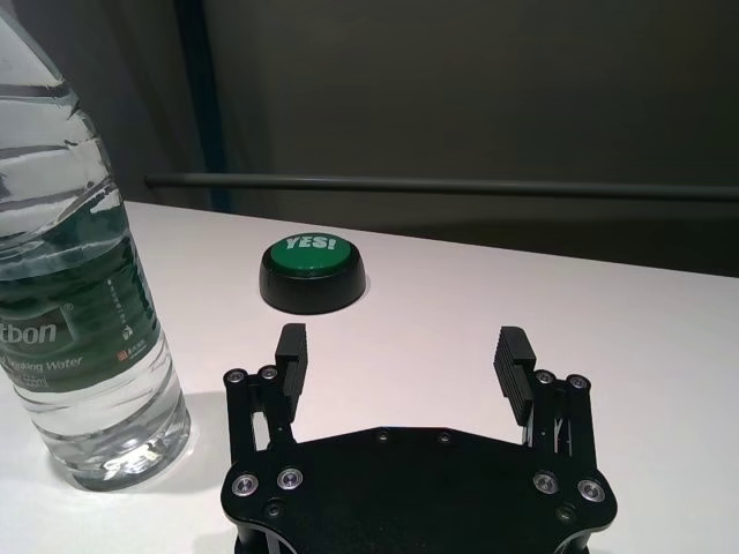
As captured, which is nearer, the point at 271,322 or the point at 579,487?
the point at 579,487

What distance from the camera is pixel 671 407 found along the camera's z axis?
265 millimetres

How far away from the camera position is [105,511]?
0.696 ft

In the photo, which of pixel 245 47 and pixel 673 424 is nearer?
pixel 673 424

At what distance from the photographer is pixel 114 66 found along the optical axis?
26.54 inches

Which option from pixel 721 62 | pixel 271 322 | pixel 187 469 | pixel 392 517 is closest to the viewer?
pixel 392 517

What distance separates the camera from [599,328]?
33.2 centimetres

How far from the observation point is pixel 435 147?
88.3cm

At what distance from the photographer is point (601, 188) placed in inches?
28.83

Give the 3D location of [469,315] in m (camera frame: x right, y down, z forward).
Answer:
(0.074, 0.025, 0.346)

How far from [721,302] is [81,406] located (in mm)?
434

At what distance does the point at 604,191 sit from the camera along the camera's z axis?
73.3 centimetres

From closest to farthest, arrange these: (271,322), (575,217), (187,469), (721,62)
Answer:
(187,469) → (271,322) → (721,62) → (575,217)

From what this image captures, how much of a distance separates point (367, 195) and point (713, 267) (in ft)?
2.41

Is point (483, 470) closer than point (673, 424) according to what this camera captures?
Yes

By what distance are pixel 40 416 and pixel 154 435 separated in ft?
0.16

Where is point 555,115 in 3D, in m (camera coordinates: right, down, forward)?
(0.335, -0.303, 0.824)

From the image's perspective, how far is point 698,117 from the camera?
2.597 feet

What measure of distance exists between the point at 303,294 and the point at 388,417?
12.2 centimetres

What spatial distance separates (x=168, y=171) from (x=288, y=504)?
0.87 m

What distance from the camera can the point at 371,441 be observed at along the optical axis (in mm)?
111

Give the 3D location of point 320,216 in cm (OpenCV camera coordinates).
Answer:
(-11.4, -14.4, 100.1)

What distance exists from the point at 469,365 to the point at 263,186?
60.0cm
